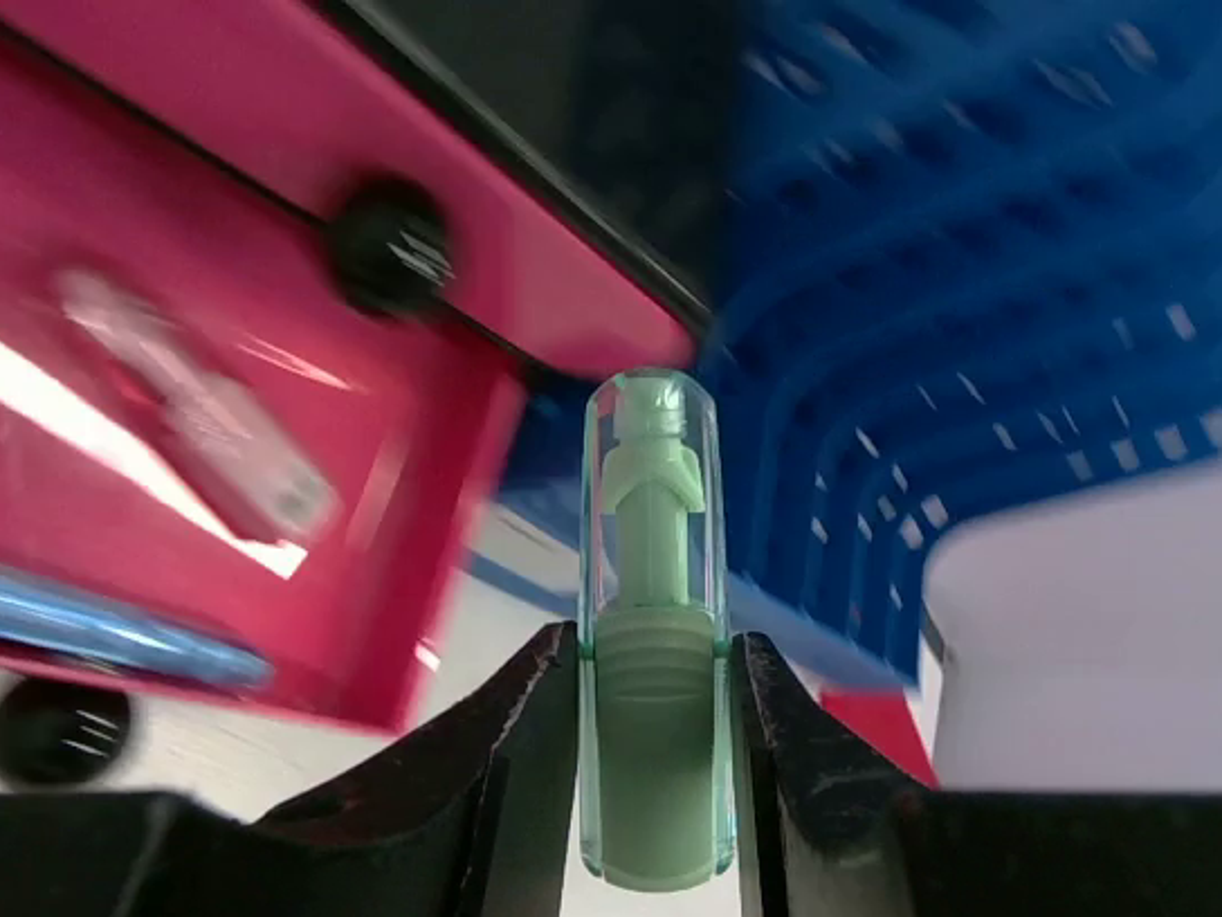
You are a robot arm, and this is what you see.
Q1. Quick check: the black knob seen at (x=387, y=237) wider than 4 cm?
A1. no

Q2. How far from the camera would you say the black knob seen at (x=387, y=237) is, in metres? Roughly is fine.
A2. around 0.17 m

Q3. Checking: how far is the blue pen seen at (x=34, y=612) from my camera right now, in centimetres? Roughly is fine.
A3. around 18 cm

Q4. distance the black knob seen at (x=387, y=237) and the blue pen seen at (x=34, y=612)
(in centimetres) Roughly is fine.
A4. around 11 cm

